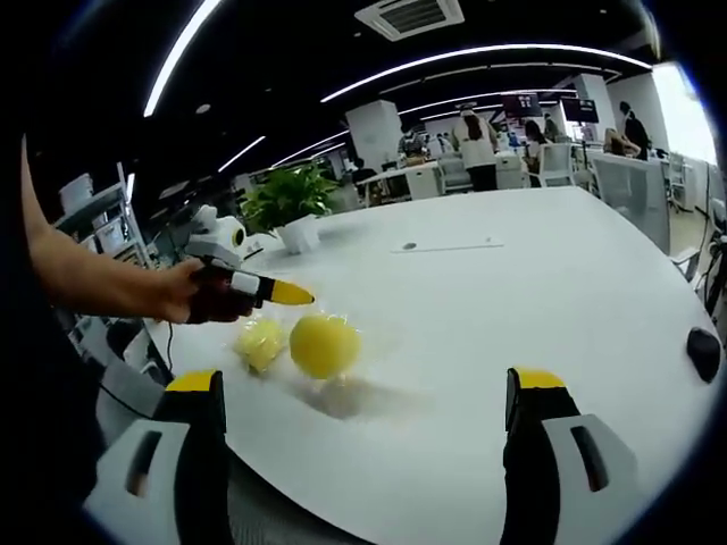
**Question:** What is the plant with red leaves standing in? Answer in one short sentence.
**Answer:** The plant's leaves are green, not red, and it stands in a white pot.

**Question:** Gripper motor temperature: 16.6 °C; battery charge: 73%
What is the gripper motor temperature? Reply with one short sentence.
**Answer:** The gripper motor temperature is 16.6 °C.

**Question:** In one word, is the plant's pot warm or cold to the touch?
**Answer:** Unknown

**Question:** For this image, determine the depth of pixel column 419, row 204. I need it in inches. Number only.
**Answer:** 41.0

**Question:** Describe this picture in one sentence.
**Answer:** In a busy open office, an arm reaches in from the left with a yellow-tipped gripper near two yellow objects on a white table, with another gripper's jaws in the foreground.

